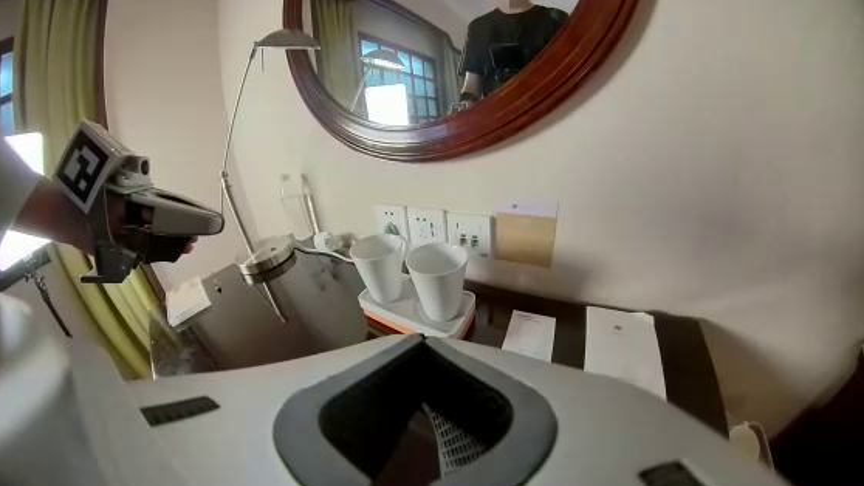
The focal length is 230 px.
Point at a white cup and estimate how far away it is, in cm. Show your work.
Location: (435, 266)
Endpoints: (436, 243), (436, 319)
Size in the image = 319 - 243 = 76 px
Physical size ≈ 11.0 cm
Distance from the camera = focal length × physical size / size in the image = 230 × 11.0 / 76 = 33.3 cm
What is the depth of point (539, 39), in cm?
25.3
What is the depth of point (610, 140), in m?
0.259
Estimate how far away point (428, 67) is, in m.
0.357
